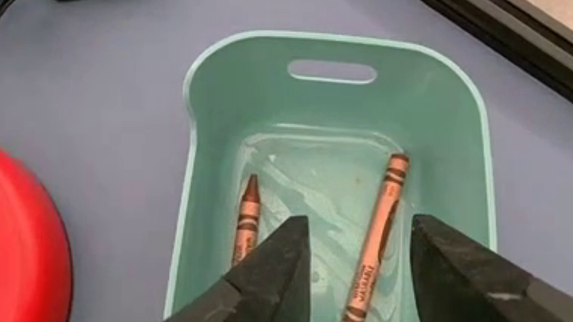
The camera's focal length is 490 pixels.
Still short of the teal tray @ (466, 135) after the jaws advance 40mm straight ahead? yes
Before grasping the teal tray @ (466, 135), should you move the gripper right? yes
